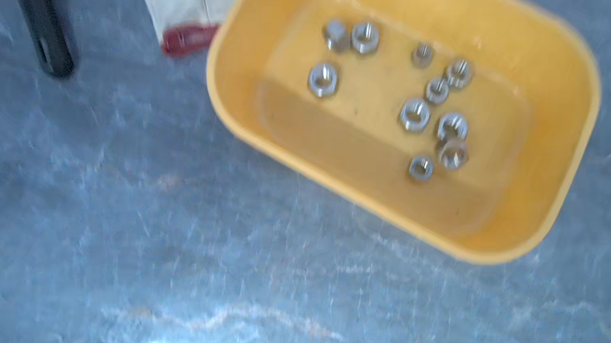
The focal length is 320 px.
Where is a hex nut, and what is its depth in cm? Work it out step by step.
Pixel: (416, 113)
Edge pixels: (407, 130), (423, 99)
Span in pixels = sqrt((423 - 407)^2 + (130 - 99)^2) = 35 px
True span: about 2.9 cm
Distance = focal length * true span / span in pixels = 320 * 2.9 / 35 = 26.5 cm
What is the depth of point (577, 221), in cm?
26.6
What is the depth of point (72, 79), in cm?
27.4
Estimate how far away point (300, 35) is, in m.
0.279
